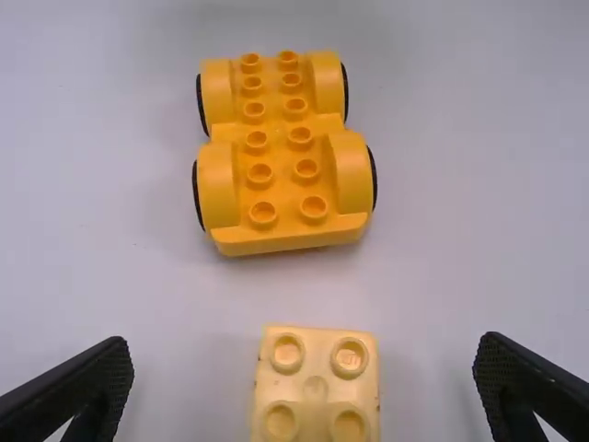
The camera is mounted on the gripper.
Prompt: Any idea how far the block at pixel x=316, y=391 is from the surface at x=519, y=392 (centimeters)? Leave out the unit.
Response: 5

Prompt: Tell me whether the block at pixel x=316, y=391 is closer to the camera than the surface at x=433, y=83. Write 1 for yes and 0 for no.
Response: 1

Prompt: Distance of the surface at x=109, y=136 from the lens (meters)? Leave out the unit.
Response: 0.16

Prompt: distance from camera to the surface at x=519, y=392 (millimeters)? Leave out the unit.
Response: 76

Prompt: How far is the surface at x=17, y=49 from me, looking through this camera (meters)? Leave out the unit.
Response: 0.20

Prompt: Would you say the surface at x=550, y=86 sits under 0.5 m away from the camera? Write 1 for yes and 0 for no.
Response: 1

